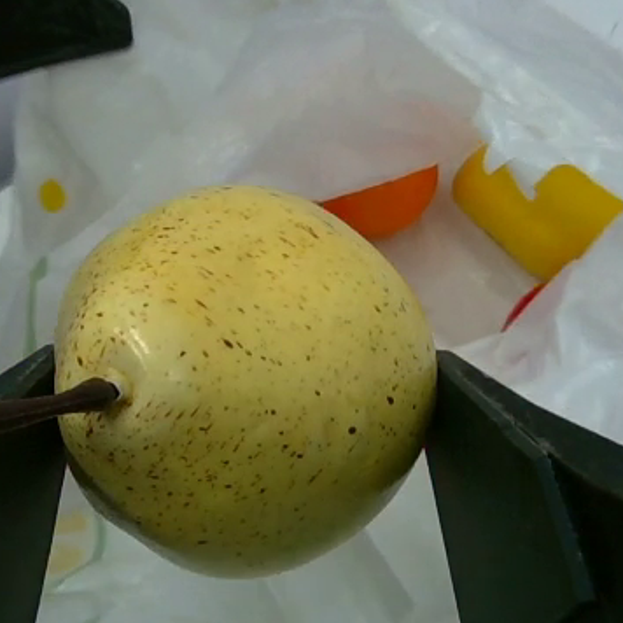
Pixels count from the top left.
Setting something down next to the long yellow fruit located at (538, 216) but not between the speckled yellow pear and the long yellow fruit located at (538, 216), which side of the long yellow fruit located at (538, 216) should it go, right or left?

right

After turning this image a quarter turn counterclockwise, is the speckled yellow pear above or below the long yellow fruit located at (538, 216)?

below

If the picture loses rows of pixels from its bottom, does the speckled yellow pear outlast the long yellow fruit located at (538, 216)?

no

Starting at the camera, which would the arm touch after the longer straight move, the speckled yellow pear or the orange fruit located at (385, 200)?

the orange fruit

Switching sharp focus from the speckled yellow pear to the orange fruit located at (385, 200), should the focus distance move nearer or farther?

farther

